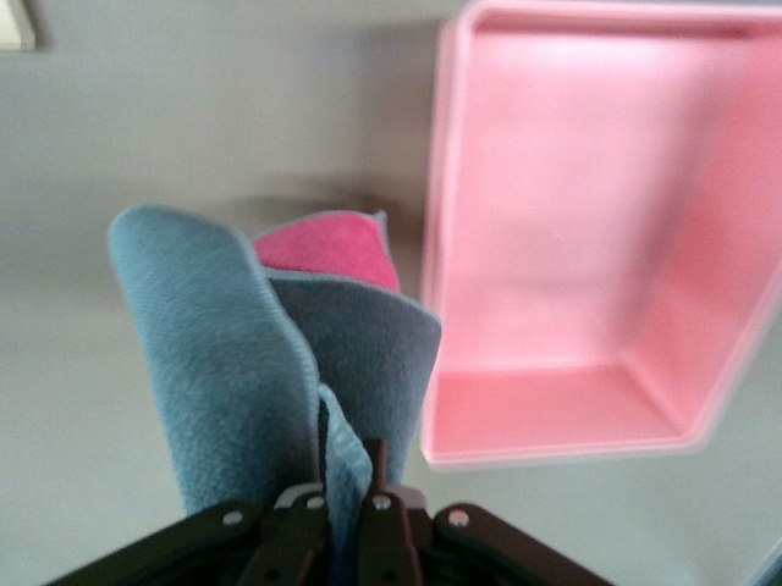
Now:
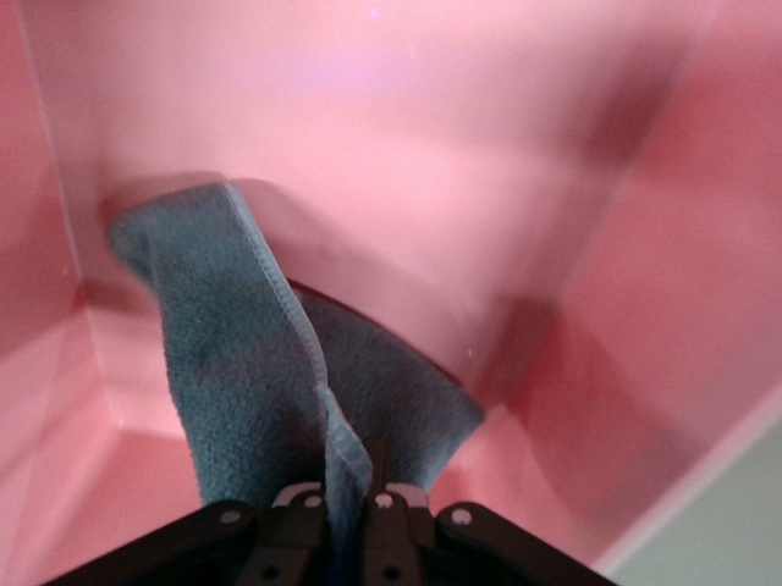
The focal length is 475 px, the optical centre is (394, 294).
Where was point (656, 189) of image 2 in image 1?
[725, 165]
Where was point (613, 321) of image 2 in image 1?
[717, 233]
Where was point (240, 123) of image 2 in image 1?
[522, 175]
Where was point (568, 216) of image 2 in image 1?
[678, 188]
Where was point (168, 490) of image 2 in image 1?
[470, 395]
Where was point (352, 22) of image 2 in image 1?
[577, 122]
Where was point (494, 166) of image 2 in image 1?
[640, 171]
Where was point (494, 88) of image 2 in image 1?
[639, 136]
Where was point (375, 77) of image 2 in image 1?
[586, 142]
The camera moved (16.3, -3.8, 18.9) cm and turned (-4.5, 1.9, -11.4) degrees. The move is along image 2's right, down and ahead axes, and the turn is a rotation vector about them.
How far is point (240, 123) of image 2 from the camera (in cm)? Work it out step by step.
Match in image 1: (522, 175)
Lens distortion: small
Without the rotation = (522, 175) rotated by (4.5, -1.9, 11.4) degrees = (533, 163)
Shift in x = 533 - 240 = 293 px
Pixels from centre = 533 - 394 = 139 px
Depth = (focal length * move right - pixels from centre * move ahead) / shift = (475 * 16.3 - 139 * 18.9) / 293 = (7742.5 - 2627.1) / 293 = 5115.4 / 293 = 17.5 cm
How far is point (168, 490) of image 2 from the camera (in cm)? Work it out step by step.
Match in image 1: (470, 395)
Lens distortion: small
Without the rotation = (470, 395) rotated by (4.5, -1.9, 11.4) degrees = (436, 368)
Shift in x = 436 - 168 = 268 px
Pixels from centre = 436 - 394 = 42 px
Depth = (focal length * move right - pixels from centre * move ahead) / shift = (475 * 16.3 - 42 * 18.9) / 268 = (7742.5 - 793.8) / 268 = 6948.7 / 268 = 25.9 cm
